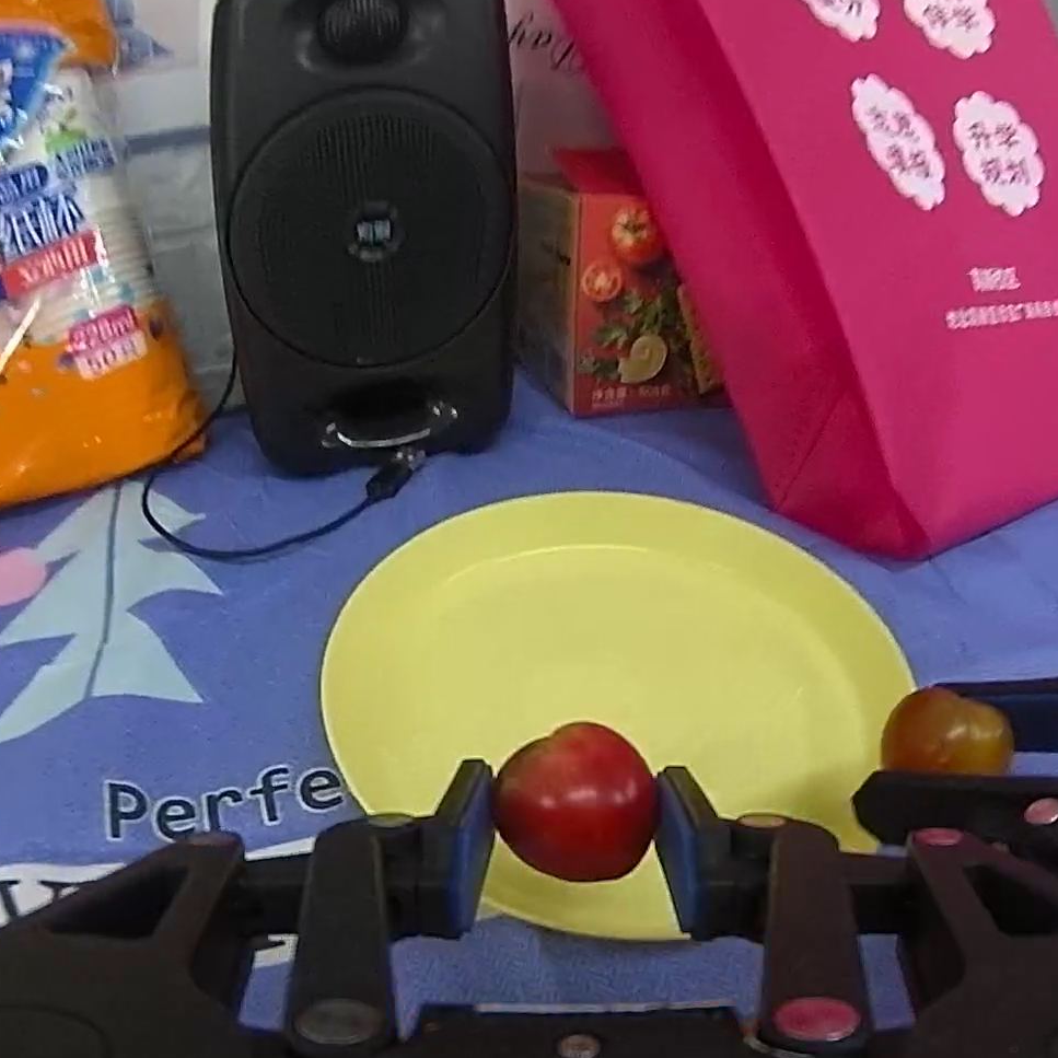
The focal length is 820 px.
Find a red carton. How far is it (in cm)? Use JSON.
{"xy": [607, 320], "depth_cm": 37.7}
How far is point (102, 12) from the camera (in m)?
0.276
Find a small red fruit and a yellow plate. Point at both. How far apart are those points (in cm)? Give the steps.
Small red fruit: at (577, 813), depth ≈ 13.1 cm
Yellow plate: at (681, 626), depth ≈ 28.7 cm
Gap across the image ≈ 4.5 cm
Depth gap = 28.7 - 13.1 = 15.6 cm
Distance = sqrt(gap across the image^2 + depth gap^2) = sqrt(4.5^2 + 15.6^2) = 16.2 cm
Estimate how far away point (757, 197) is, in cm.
28.6
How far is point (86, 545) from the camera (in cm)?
30.3
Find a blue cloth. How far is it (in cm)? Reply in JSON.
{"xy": [60, 690], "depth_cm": 23.9}
